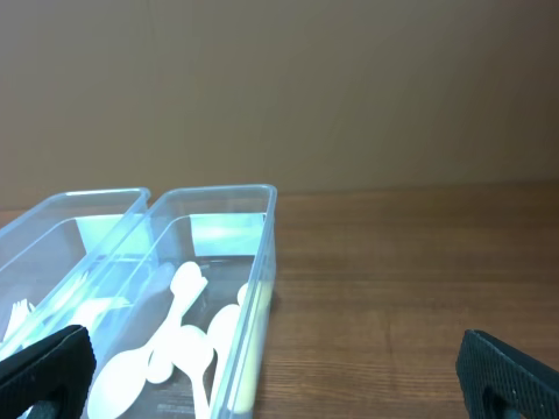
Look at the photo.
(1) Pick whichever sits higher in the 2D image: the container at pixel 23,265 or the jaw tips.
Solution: the container at pixel 23,265
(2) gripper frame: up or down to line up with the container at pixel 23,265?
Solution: down
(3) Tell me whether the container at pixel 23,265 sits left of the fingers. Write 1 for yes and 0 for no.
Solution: 1
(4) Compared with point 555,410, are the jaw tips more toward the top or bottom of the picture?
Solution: top
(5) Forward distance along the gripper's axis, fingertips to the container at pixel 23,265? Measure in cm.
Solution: 26
